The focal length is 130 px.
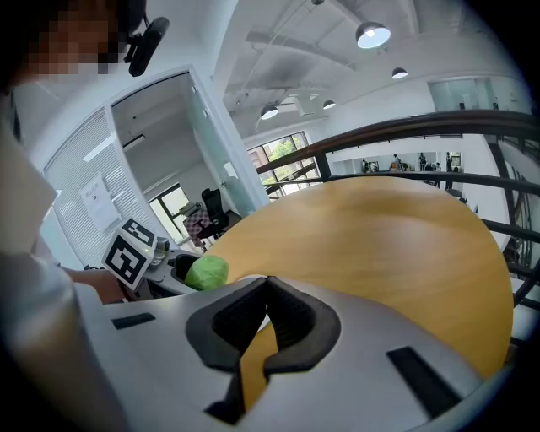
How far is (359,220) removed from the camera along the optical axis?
0.318 m

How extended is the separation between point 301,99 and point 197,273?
4.992m

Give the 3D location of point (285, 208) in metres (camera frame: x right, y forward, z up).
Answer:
(0.081, 0.641, 0.014)

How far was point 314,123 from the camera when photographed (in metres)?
5.910

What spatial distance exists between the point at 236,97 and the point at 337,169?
233.88 inches

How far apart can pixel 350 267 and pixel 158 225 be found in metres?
1.356

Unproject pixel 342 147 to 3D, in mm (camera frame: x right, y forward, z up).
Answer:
(378, 569, 336)

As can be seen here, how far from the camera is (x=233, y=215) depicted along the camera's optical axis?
12.886ft

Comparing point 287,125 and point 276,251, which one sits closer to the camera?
point 276,251

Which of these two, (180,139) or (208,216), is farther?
(180,139)

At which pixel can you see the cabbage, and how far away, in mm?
(206, 273), 185 mm

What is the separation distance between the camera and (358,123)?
451.5 centimetres

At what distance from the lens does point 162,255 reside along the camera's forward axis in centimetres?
17.1

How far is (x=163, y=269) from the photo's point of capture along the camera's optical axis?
0.154m

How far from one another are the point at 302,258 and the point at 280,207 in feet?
1.381

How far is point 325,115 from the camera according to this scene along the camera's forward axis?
5.519 m

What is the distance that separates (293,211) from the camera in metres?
0.576
